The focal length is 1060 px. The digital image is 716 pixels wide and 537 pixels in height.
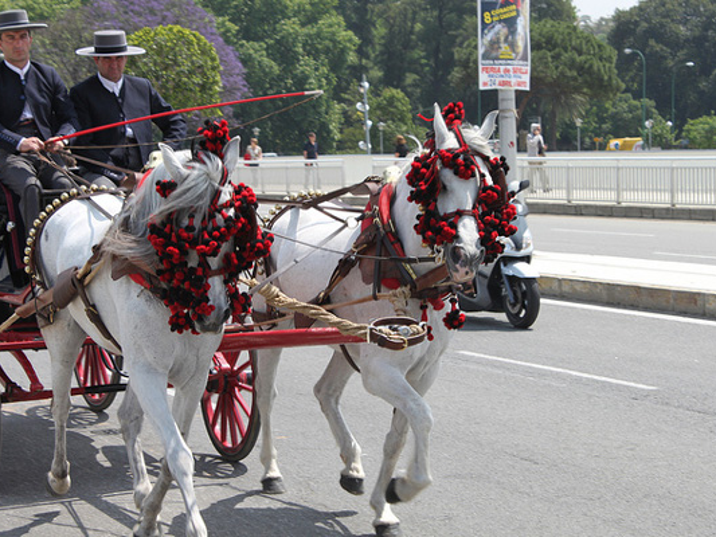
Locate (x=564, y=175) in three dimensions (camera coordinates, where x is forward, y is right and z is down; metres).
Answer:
(27.22, 5.33, -2.41)

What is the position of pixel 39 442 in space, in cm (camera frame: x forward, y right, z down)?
(769, -230, 126)

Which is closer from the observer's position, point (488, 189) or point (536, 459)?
point (488, 189)

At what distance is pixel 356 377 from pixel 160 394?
4.50 meters

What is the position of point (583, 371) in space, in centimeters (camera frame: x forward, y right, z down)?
(956, 205, 93)

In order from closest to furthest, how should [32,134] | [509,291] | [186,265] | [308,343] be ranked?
[186,265] < [308,343] < [32,134] < [509,291]

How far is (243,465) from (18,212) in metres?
2.27

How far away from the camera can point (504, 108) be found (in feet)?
59.1

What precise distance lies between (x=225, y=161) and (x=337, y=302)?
1410mm

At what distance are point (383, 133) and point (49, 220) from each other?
71.4 m

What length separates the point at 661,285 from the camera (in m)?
12.7

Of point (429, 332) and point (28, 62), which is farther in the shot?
point (28, 62)

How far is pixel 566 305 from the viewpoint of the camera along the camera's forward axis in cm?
1315

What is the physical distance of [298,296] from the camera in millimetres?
6592

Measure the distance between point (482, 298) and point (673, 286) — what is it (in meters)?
2.46

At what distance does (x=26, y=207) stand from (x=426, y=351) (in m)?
2.92

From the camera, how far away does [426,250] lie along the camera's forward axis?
18.5ft

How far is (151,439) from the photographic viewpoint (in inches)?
308

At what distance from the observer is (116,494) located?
6515mm

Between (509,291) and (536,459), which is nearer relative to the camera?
(536,459)

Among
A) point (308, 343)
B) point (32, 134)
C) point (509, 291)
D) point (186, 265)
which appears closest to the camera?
point (186, 265)

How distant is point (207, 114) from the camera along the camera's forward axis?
120ft

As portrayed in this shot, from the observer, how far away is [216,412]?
7.32 meters
